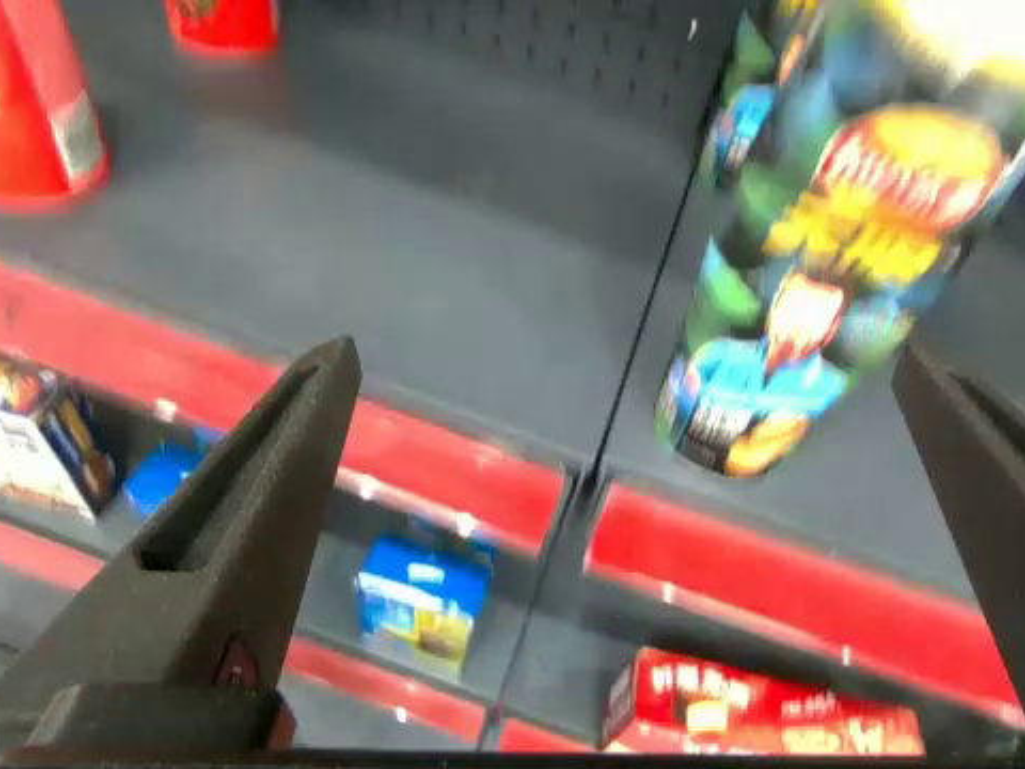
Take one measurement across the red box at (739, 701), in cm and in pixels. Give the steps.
Actual span: about 21.8 cm
Edge pixels: (609, 700), (881, 703)
Apparent span = sqrt((881 - 609)^2 + (703 - 700)^2) = 272 px
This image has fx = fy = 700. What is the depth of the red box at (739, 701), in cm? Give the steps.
Depth = focal length * actual span / apparent span = 700 * 21.8 / 272 = 56.1 cm
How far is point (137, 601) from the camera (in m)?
0.071
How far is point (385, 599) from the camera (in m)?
0.541
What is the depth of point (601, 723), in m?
0.611
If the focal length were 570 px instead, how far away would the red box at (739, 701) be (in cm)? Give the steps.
Depth = focal length * actual span / apparent span = 570 * 21.8 / 272 = 45.7 cm
